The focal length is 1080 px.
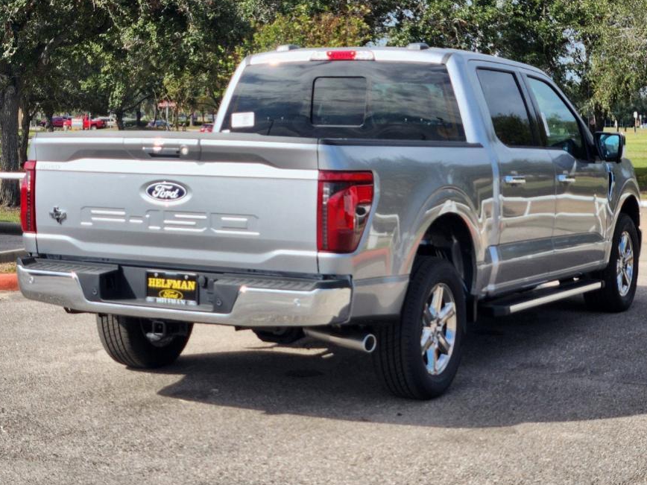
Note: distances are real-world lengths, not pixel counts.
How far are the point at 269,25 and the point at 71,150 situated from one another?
17945mm

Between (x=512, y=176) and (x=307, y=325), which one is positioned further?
(x=512, y=176)

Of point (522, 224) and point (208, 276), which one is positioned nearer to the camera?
point (208, 276)

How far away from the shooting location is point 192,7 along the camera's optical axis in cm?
1922

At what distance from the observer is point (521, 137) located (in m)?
7.68

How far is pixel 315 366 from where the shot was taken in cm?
735

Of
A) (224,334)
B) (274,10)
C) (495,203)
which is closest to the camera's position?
(495,203)

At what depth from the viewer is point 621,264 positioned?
9510mm

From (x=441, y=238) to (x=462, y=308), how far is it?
452 mm

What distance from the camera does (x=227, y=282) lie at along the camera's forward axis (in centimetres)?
565

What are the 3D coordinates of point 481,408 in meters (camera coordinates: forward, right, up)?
(6.19, 0.90, -0.95)

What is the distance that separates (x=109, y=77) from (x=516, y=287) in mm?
47850

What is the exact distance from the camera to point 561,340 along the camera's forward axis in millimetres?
8284

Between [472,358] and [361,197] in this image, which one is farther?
[472,358]

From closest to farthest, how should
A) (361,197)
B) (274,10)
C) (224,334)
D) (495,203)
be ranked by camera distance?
(361,197), (495,203), (224,334), (274,10)

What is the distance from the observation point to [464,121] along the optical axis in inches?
277

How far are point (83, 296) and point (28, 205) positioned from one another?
72 cm

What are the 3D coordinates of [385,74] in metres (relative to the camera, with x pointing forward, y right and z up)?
(7.33, 0.42, 1.14)

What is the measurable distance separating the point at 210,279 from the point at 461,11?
24.8 meters

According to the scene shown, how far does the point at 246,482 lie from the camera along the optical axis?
4.86m

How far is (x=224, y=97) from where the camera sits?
8.06 m

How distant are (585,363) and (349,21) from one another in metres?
18.7

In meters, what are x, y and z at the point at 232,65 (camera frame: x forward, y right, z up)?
(21.82, -1.84, 3.56)
